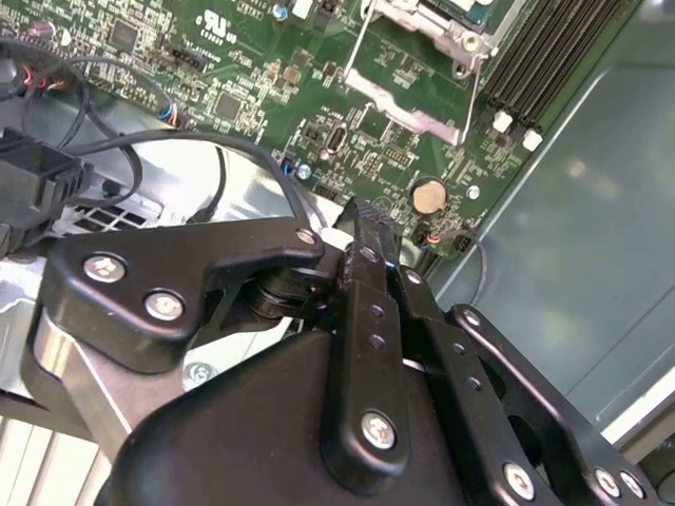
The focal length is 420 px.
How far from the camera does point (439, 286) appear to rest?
27.4cm

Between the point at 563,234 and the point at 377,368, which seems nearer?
the point at 377,368

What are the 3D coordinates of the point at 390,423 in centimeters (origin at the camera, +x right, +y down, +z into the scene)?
(0.8, 2.6, 6.4)

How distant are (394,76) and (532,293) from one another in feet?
0.426

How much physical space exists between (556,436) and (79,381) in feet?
0.312

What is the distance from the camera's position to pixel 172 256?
80 millimetres

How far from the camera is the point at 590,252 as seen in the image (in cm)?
17.7

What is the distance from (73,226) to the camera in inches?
8.38

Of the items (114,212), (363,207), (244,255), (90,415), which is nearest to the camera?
(90,415)

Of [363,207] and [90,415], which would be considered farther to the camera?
[363,207]

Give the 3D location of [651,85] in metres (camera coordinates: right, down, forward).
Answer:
(0.140, -0.074, 0.184)

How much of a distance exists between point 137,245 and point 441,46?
189 mm

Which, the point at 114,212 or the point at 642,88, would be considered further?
the point at 114,212

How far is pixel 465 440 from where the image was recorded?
0.233 ft

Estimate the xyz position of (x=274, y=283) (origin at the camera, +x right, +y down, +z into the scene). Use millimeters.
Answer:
(-16, 8, 107)

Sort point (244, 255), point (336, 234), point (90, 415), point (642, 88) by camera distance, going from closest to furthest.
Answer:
point (90, 415) < point (244, 255) < point (336, 234) < point (642, 88)

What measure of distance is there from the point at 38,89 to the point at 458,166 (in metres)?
0.224

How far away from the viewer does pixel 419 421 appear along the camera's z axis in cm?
7.7

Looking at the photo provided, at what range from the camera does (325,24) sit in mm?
192

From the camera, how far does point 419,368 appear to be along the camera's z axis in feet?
0.306

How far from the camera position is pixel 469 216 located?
0.256 meters

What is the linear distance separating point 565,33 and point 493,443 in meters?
0.222

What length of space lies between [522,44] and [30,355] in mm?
240
